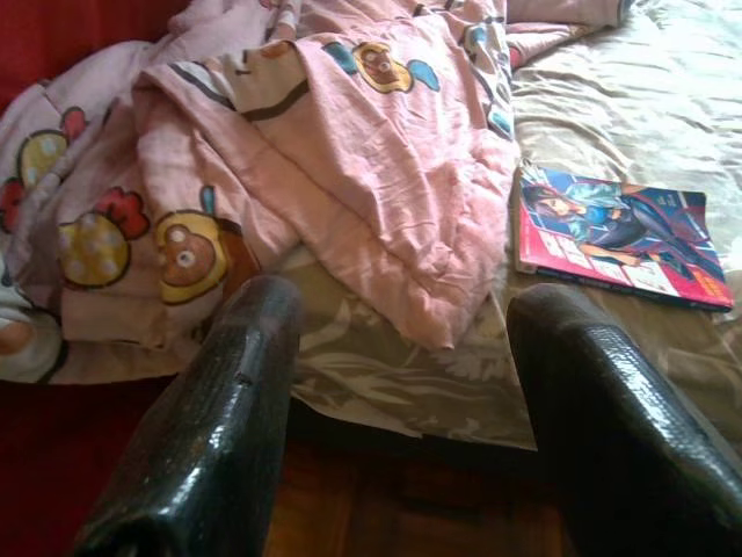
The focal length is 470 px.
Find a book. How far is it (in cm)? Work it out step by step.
Pixel: (620, 232)
Edge pixels: (514, 220), (715, 252)
Size in pixels = sqrt((715 - 514)^2 + (252 - 220)^2) = 204 px
Actual size ≈ 22.6 cm
Depth = focal length * actual size / size in pixels = 470 * 22.6 / 204 = 52.1 cm
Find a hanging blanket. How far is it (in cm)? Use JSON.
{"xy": [349, 174], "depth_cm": 44.7}
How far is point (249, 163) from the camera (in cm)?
46.0
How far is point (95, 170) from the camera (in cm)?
44.8
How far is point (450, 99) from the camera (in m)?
0.58
